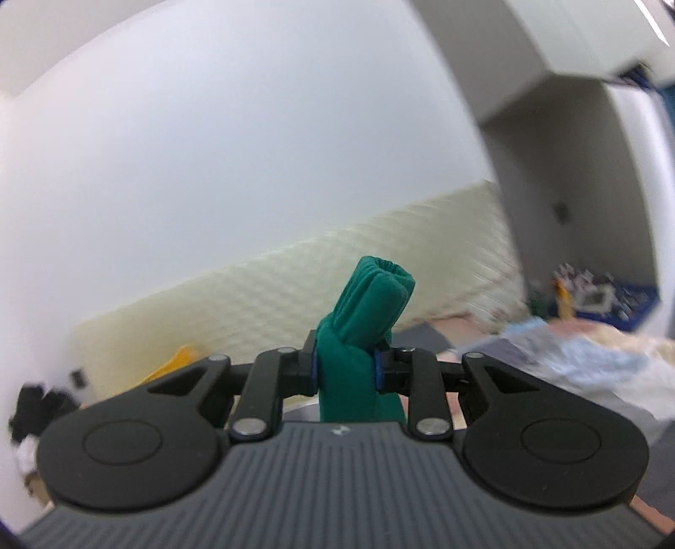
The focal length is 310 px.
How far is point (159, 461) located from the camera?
4.2cm

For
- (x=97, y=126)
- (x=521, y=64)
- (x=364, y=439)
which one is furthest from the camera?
(x=97, y=126)

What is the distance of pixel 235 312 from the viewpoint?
1009 mm

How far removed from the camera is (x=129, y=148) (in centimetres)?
104.2

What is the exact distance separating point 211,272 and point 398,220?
67.2cm

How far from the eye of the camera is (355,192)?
44.28 inches

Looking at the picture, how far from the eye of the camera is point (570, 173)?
108.6 centimetres

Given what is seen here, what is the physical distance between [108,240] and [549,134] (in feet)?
6.49

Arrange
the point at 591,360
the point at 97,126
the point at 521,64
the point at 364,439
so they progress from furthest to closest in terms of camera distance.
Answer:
the point at 97,126, the point at 521,64, the point at 591,360, the point at 364,439

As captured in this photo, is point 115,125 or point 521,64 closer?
point 521,64

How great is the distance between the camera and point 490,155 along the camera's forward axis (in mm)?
1125

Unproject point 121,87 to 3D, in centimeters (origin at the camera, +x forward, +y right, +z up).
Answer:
(100.7, -100.6, 79.9)

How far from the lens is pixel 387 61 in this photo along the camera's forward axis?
114.6 centimetres

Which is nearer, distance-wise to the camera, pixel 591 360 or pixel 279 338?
pixel 591 360

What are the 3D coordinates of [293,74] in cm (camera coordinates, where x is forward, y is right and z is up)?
(110.9, -19.3, 76.1)

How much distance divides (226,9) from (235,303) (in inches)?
52.91

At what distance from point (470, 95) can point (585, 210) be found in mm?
714

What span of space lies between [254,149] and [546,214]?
124.3 centimetres

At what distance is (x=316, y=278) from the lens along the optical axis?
1.03 meters

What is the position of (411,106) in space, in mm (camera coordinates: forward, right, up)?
(1161, 288, 641)

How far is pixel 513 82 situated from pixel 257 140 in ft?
3.13

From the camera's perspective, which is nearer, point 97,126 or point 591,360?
point 591,360

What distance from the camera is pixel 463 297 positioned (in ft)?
3.44
